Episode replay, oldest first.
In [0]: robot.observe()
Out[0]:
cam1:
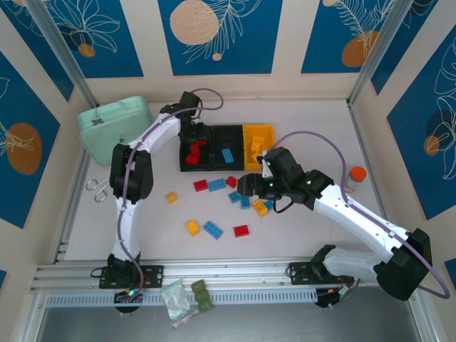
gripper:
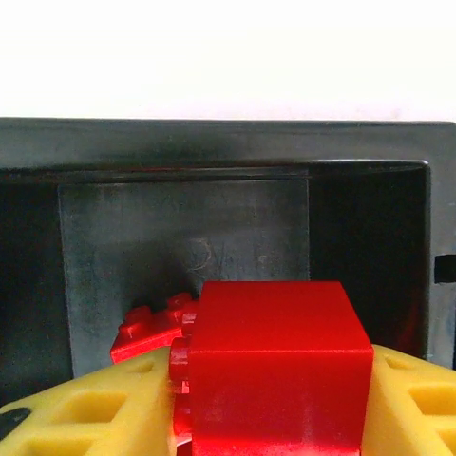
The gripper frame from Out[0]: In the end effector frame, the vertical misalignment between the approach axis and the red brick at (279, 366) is 13 millimetres up.
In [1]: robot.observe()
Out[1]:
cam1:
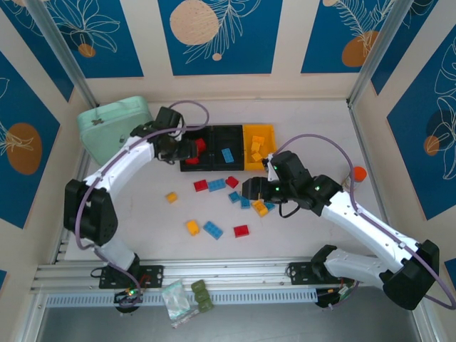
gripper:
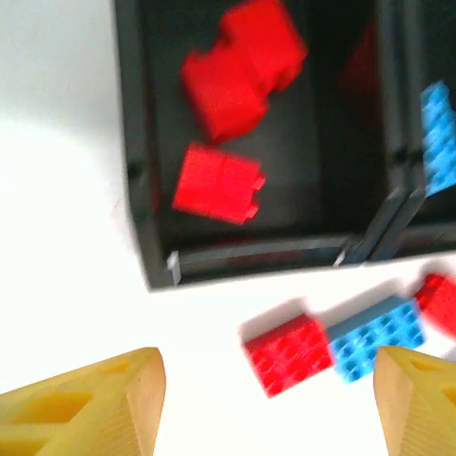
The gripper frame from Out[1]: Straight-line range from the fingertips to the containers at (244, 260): 100 millimetres.
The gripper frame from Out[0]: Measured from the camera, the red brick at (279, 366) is 76 millimetres away.
